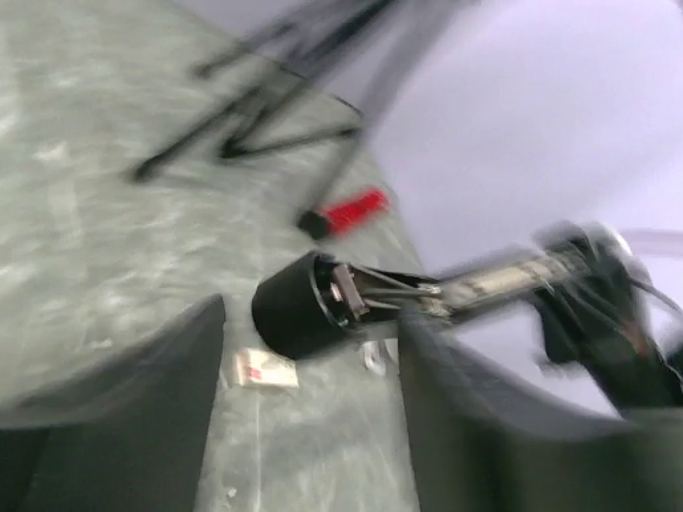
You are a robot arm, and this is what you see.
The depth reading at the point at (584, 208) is 77.8 cm.
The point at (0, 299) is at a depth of 32.0 cm.
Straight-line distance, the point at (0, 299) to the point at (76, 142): 16.3 cm.
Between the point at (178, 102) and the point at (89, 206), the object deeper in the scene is the point at (178, 102).
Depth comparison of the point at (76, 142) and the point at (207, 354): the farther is the point at (76, 142).
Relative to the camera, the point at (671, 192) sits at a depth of 71.7 cm.
